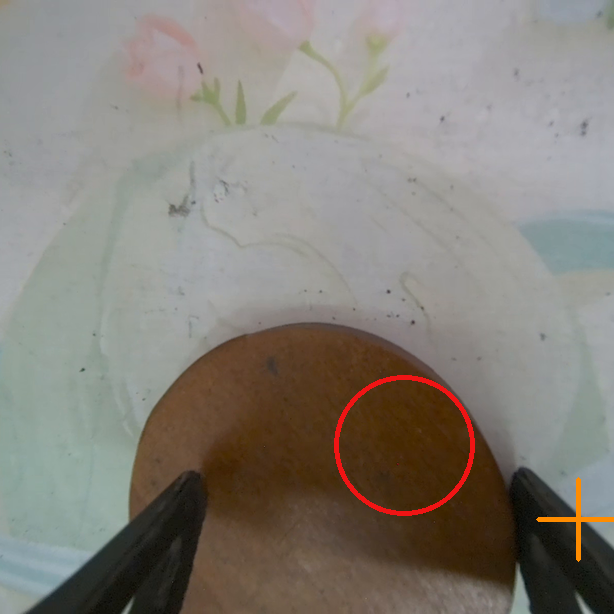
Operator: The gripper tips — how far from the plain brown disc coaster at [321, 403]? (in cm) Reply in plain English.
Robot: Approximately 3 centimetres.
